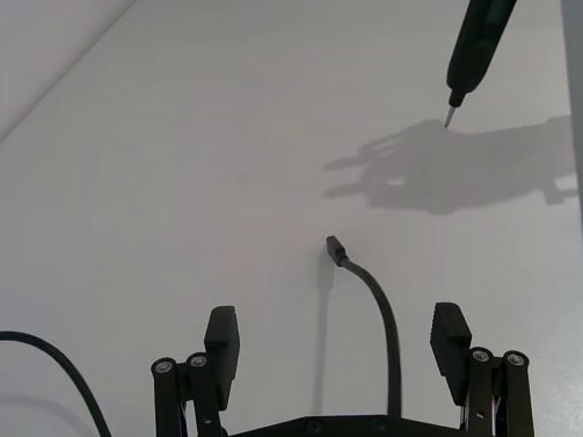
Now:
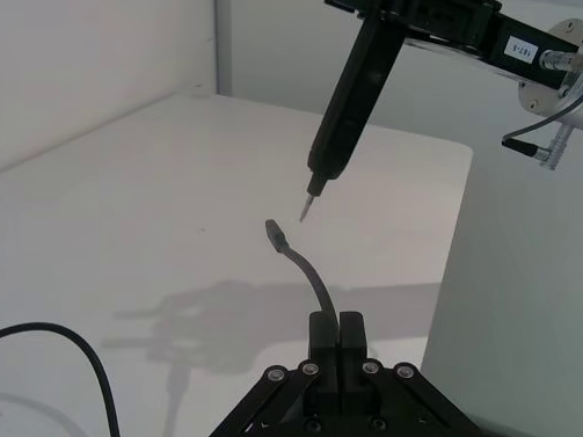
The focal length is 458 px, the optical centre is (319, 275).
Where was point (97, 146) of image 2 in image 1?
[68, 85]
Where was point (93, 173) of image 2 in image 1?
[75, 126]
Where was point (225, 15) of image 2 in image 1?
out of view
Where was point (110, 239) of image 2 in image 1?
[127, 217]
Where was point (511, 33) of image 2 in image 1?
out of view
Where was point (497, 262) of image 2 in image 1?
[579, 101]
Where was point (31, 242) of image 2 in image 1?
[35, 246]
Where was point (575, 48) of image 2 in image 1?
out of view
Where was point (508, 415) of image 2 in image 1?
out of view
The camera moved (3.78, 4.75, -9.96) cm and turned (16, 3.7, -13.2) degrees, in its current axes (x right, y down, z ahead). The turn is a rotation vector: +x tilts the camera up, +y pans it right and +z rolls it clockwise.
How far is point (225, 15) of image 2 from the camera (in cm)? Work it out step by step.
Match in image 1: out of view, so can't triangulate
Depth by eye ≈ 76.5 cm
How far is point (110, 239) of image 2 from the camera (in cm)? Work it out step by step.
Match in image 1: (127, 217)
Lens distortion: small
Corrected for the turn = (127, 217) rotated by (-16, -3.7, 13.2) degrees = (97, 298)
Disparity in y = 298 − 239 = 59 px
Pixels from centre = 298 − 275 = 23 px
Depth = (focal length × move down − pixels from centre × move ahead) / disparity = (458 × 4.75 − 23 × (-9.96)) / 59 = (2175.5 − (-229.08)) / 59 = 2404.58 / 59 = 40.8 cm
